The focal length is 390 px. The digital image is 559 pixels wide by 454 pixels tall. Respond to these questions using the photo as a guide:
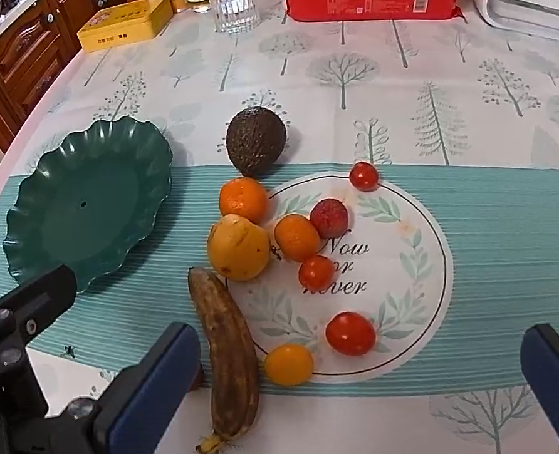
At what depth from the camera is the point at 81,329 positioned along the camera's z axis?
333mm

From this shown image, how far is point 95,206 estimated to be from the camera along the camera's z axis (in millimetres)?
406

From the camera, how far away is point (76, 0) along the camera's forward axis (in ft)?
4.676

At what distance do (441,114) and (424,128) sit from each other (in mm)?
36

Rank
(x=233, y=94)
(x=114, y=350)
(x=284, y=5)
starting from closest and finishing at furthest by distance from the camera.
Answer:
(x=114, y=350), (x=233, y=94), (x=284, y=5)

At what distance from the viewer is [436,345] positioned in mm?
275

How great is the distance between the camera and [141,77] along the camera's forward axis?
1.806 ft

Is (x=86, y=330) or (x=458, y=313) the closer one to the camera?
(x=458, y=313)

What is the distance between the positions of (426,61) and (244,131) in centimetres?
29.6

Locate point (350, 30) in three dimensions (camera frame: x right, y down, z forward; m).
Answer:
(0.100, -0.308, 0.539)

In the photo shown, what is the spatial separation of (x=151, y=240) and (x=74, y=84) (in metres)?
0.421

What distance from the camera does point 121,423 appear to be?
0.238 feet

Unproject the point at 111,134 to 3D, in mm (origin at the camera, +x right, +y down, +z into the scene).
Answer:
(-221, -113, 452)

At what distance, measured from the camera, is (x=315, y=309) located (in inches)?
12.22

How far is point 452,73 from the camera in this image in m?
0.451

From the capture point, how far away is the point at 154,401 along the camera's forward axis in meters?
0.087

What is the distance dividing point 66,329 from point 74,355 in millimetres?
30

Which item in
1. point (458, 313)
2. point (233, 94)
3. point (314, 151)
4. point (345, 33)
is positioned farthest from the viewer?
point (345, 33)

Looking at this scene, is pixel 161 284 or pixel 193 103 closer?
pixel 161 284

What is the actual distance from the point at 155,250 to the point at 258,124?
6.25 inches

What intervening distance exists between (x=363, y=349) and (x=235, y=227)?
0.134m

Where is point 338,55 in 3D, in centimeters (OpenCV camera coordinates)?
(7.6, -24.3, 50.1)

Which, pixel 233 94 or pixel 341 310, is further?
pixel 233 94
